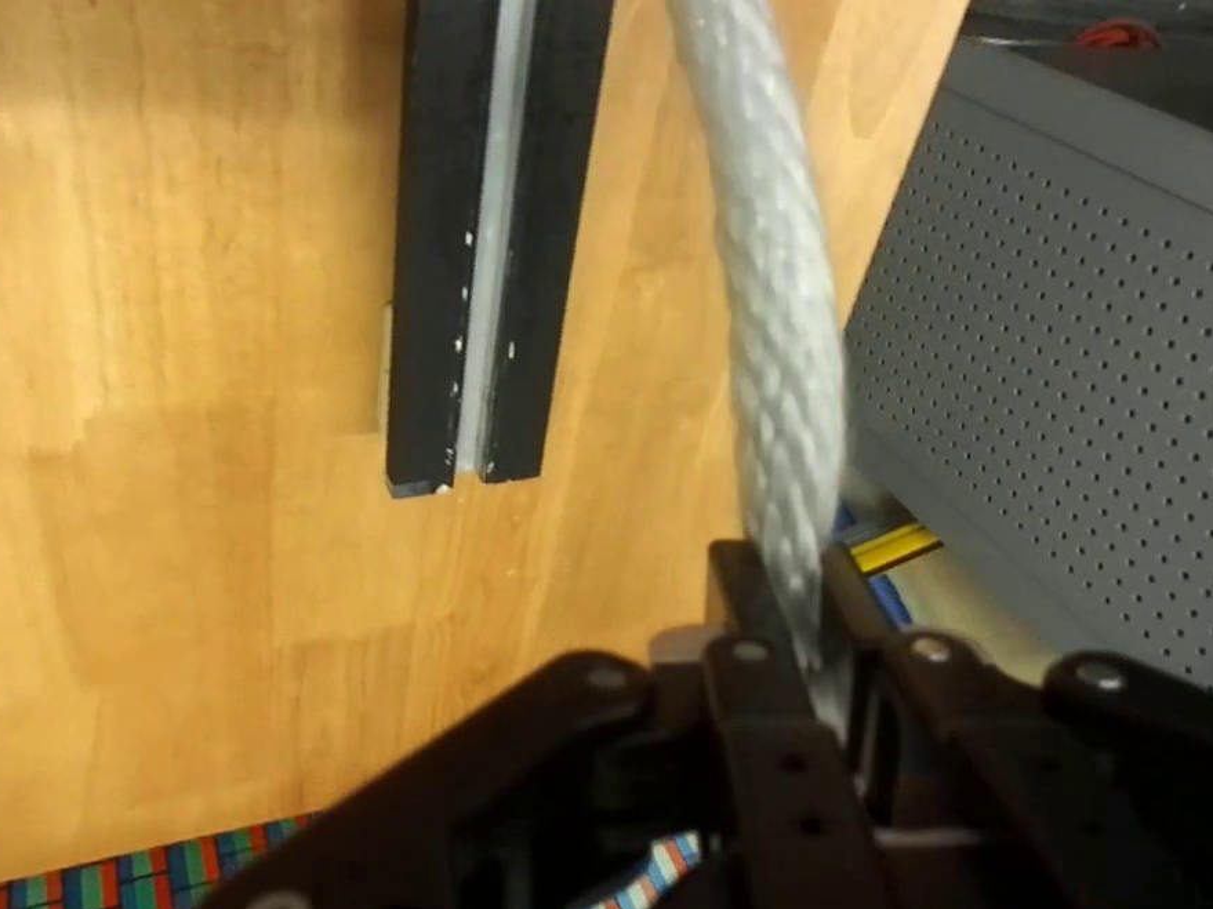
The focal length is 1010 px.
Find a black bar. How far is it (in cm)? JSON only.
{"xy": [449, 43], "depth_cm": 32.3}
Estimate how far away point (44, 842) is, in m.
0.540
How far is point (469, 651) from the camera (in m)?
0.591
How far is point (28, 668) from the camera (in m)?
0.470
